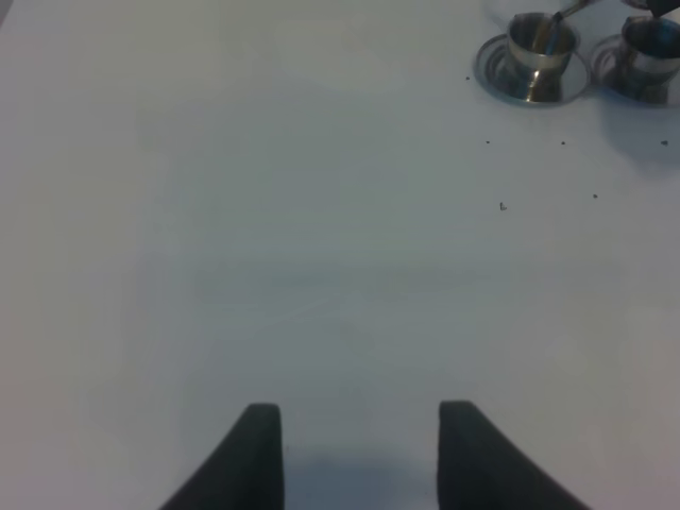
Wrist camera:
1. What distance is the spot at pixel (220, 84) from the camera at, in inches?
19.3 in, roughly.
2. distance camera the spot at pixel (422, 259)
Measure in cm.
It's about 40.1 cm away.
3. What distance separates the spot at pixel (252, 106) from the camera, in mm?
Its depth is about 476 mm.
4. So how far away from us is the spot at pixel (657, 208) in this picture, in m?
About 0.426 m from the camera.
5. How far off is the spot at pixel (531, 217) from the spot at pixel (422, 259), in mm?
Roughly 80 mm in a straight line.
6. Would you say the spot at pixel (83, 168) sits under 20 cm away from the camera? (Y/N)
N.
